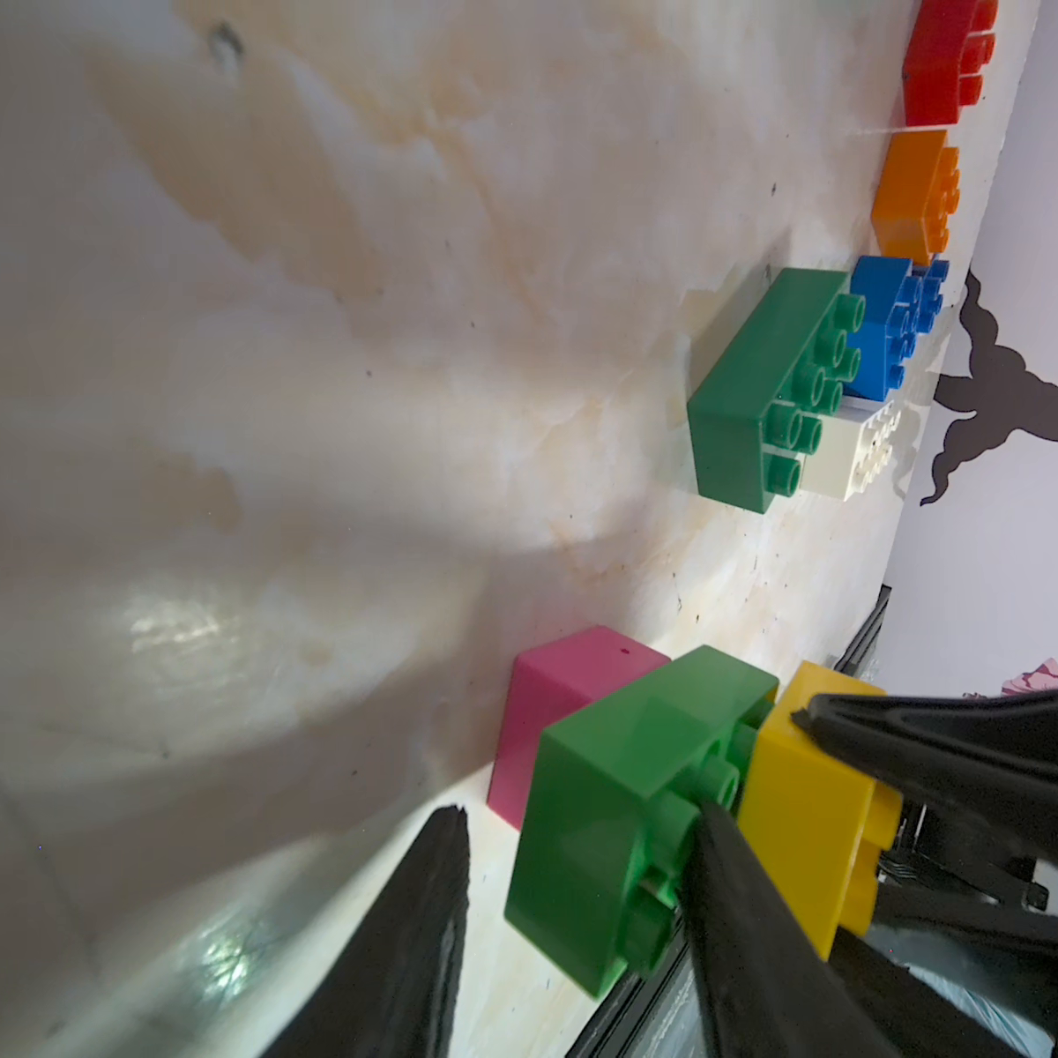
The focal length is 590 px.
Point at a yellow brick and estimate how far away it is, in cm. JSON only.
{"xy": [805, 823], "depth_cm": 9.7}
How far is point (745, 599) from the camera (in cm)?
23.0
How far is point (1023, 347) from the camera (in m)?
0.596
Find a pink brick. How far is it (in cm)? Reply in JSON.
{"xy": [561, 697], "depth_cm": 10.5}
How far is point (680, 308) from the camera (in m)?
0.128
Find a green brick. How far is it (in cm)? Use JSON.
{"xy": [594, 823], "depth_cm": 8.3}
